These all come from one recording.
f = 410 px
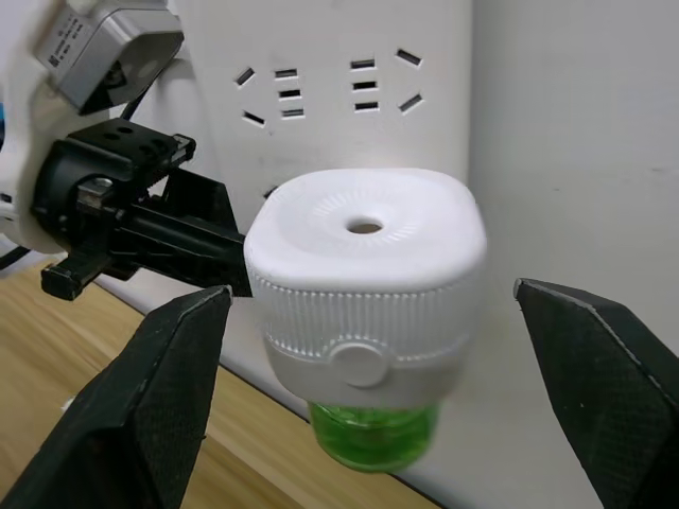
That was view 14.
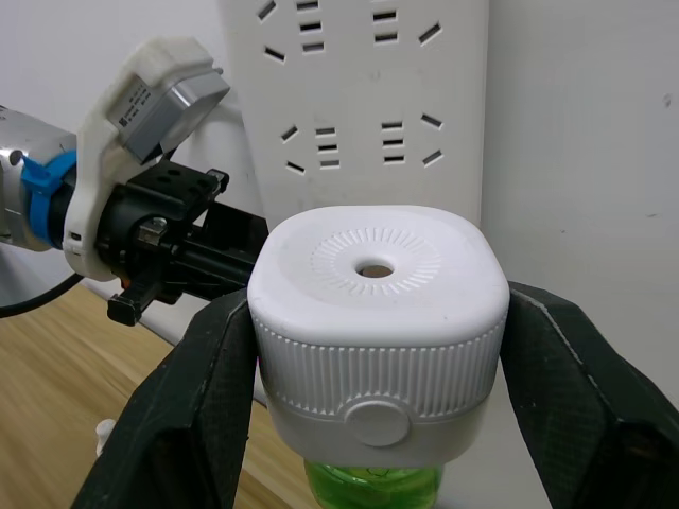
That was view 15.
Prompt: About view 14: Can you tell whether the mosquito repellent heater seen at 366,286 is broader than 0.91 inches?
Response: yes

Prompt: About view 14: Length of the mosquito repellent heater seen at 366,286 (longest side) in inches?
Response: 3.8 inches.

